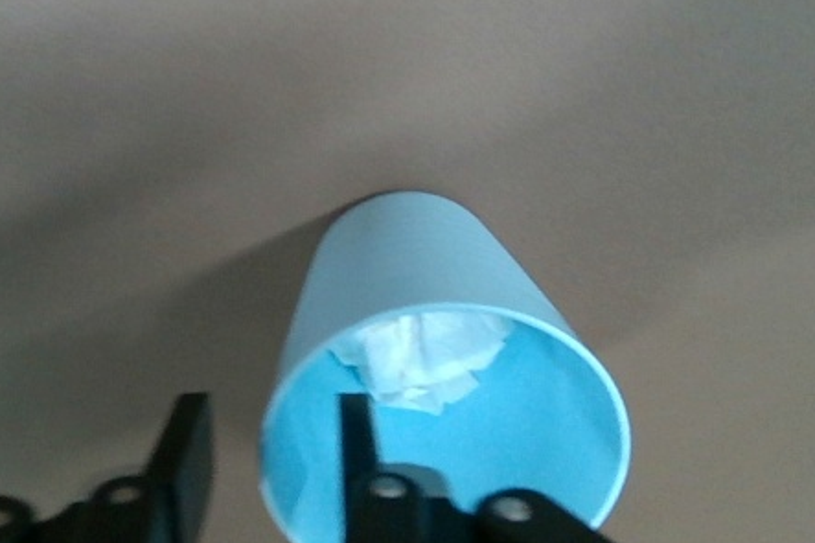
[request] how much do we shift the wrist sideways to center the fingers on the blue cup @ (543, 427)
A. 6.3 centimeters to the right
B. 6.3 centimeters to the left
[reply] A
